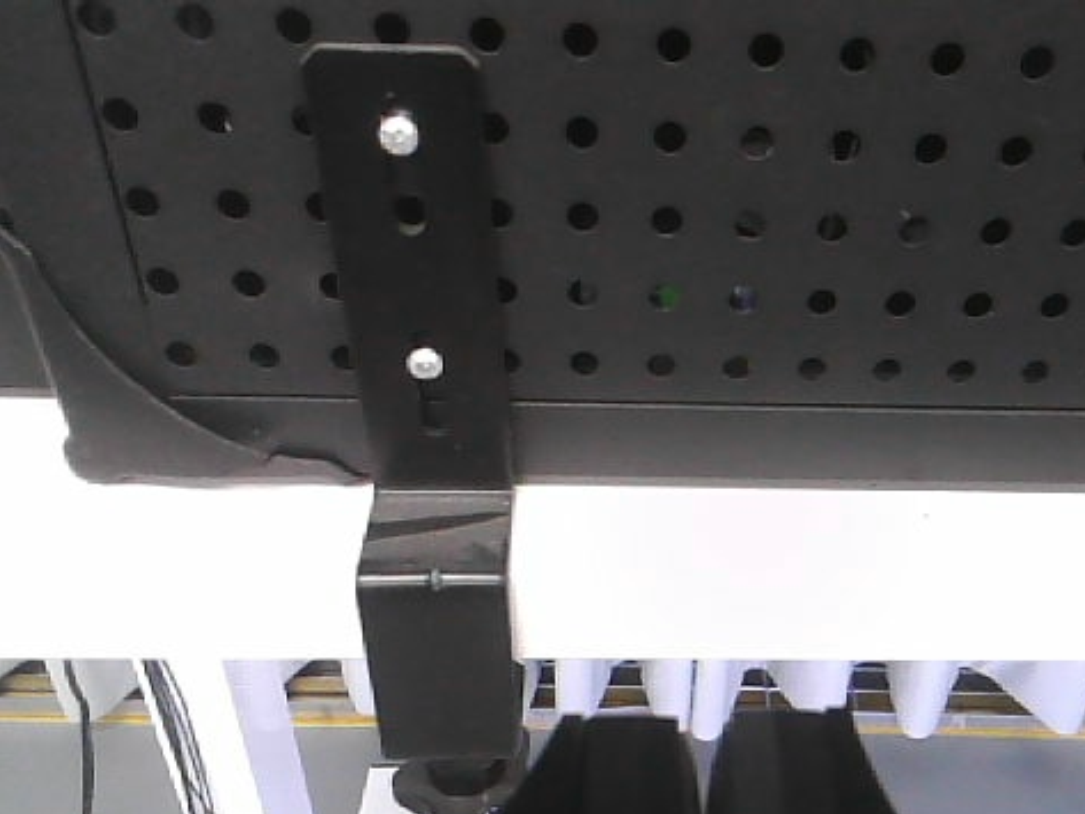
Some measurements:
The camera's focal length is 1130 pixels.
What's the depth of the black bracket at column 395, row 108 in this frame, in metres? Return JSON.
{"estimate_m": 0.205}
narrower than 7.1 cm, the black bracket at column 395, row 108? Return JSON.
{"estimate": true}
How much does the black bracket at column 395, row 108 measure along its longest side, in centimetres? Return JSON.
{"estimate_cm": 15.0}
